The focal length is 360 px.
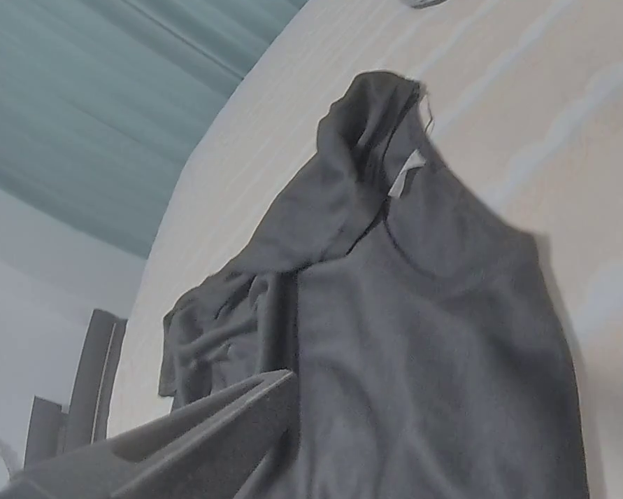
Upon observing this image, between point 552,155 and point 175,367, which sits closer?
point 552,155

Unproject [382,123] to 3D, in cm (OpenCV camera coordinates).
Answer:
(4.7, -8.8, 24.3)

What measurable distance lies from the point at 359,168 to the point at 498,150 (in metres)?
0.10

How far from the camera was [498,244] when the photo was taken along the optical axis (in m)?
0.14

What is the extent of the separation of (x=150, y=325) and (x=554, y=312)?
852 millimetres

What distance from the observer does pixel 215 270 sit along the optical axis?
1.685 feet

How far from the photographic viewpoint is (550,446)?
0.09m

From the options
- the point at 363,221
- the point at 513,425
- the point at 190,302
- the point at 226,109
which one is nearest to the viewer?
the point at 513,425

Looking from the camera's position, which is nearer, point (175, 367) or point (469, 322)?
point (469, 322)

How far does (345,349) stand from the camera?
0.692 feet

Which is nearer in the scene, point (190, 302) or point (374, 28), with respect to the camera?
point (374, 28)

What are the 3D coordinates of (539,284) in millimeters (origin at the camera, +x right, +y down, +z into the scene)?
(84, 16, 119)

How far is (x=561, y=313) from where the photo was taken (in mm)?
111

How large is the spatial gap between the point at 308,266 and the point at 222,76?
1.67m

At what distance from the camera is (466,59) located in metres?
0.21

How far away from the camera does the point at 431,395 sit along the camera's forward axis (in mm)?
144

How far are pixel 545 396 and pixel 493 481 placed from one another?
0.118ft

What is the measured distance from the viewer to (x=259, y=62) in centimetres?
121.8

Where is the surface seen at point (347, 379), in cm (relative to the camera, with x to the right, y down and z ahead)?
(1.7, 7.1, 20.0)

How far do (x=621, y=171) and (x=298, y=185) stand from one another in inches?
9.40

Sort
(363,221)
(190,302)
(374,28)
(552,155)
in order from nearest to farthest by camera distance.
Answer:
(552,155) < (363,221) < (374,28) < (190,302)

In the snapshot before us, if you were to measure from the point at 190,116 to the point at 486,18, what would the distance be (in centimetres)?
186.7

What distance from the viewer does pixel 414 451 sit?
139 mm
